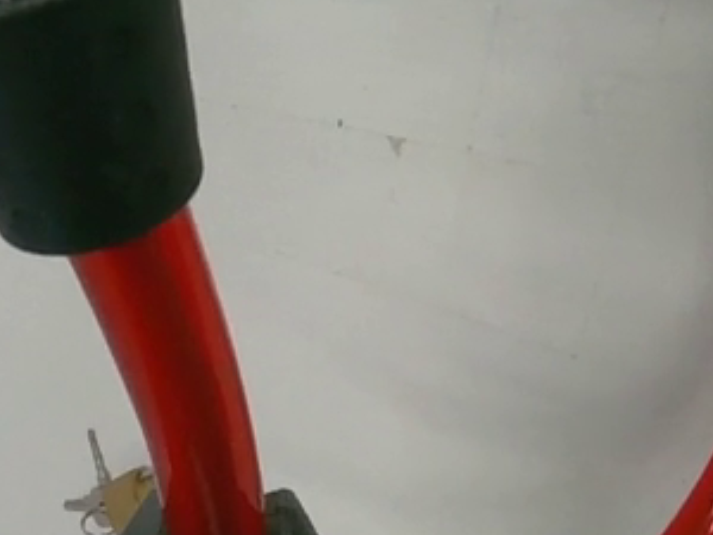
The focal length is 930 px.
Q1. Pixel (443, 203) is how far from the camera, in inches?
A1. Approximately 11.5 inches.

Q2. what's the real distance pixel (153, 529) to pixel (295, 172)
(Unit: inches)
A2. Roughly 8.8 inches in a straight line.

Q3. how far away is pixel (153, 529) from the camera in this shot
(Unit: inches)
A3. It's roughly 4.5 inches from the lens.

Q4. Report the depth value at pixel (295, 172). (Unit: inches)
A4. 12.9 inches or so.

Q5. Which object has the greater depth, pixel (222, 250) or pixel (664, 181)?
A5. Pixel (222, 250) is further.

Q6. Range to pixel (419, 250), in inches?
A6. About 11.7 inches.

